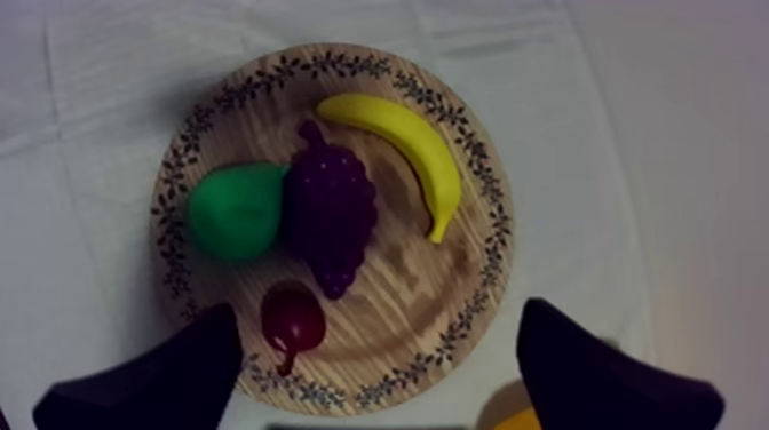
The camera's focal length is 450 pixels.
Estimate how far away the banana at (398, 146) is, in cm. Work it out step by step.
Physical size ≈ 12.5 cm
Edges: (351, 93), (455, 210)
Size in the image = √((455 − 351)² + (210 − 93)²) = 157 px
Depth = focal length × physical size ÷ size in the image = 450 × 12.5 ÷ 157 = 35.8 cm
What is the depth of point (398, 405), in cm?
36.4
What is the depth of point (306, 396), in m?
0.326
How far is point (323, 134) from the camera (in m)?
0.349
